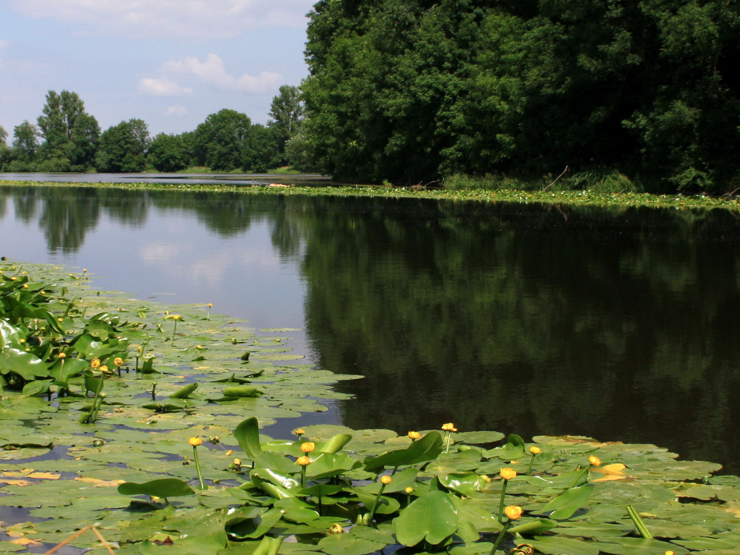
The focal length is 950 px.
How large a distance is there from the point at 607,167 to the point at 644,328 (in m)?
28.0

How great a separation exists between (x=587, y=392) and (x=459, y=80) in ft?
115

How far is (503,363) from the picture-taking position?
24.7 ft

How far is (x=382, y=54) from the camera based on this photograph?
44.8 metres

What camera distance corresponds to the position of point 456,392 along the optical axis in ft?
21.5

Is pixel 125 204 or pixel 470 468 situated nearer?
pixel 470 468

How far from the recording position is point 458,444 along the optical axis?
16.6 ft

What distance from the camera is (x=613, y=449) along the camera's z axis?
5.04 metres

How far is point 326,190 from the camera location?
43753 millimetres

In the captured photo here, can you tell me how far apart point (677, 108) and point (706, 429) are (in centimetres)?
2697

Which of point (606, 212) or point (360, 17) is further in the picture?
point (360, 17)

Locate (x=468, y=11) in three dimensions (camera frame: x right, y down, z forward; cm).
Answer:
(433, -1179, 4289)

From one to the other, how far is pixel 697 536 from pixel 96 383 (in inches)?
153

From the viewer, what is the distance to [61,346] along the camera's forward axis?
22.9 feet

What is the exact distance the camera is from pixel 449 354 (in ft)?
25.9

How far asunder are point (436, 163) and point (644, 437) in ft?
133

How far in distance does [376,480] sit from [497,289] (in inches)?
294

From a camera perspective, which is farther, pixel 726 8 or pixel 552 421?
pixel 726 8

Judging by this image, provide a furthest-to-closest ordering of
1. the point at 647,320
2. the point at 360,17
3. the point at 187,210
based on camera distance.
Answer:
1. the point at 360,17
2. the point at 187,210
3. the point at 647,320

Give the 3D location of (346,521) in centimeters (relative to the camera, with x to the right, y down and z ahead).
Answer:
(-10, 102, 398)

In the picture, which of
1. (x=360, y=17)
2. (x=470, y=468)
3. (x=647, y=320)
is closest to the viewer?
(x=470, y=468)

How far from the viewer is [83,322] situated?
879 cm

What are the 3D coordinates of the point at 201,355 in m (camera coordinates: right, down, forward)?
(-1.36, 0.63, 7.59)
